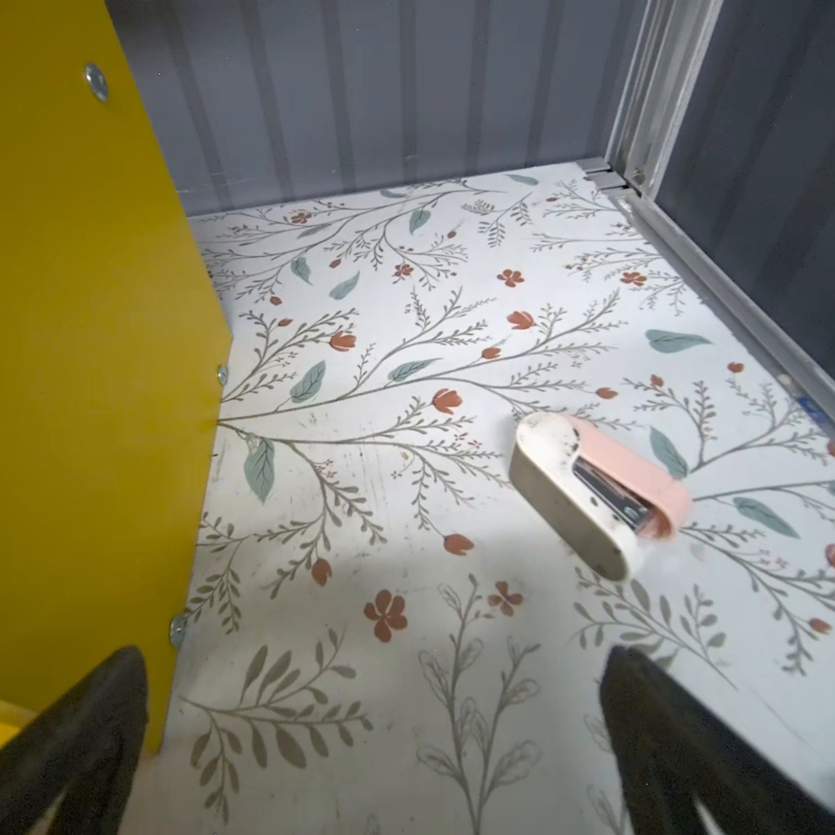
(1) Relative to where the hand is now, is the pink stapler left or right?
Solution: right
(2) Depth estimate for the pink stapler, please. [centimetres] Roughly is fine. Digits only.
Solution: 18
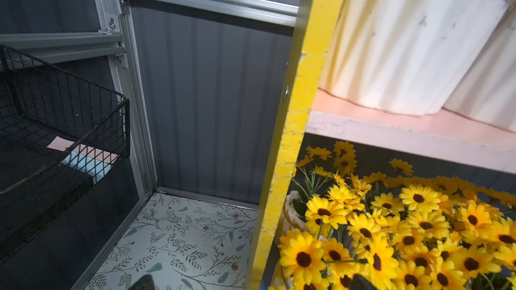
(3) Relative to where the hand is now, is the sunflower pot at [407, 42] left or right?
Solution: right
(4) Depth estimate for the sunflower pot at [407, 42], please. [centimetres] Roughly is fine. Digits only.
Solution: 10
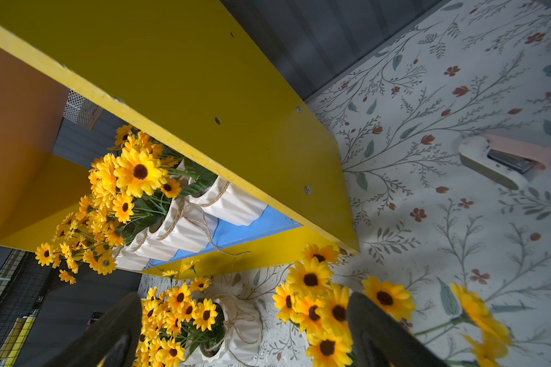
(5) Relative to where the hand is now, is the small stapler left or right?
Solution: right
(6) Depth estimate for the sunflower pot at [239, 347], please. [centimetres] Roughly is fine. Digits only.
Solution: 33
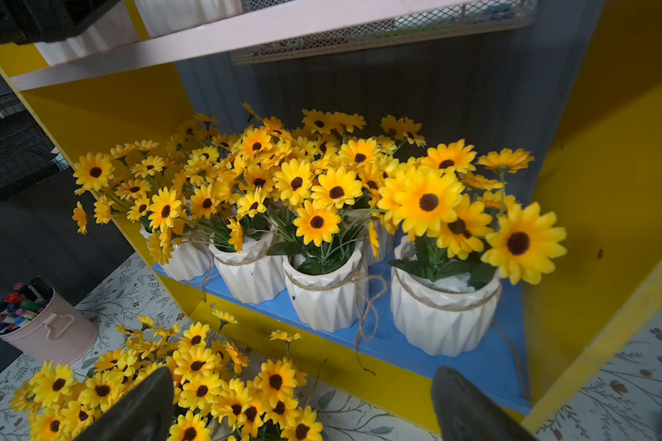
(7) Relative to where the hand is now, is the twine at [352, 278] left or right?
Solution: right
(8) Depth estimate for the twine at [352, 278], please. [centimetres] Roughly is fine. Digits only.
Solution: 26
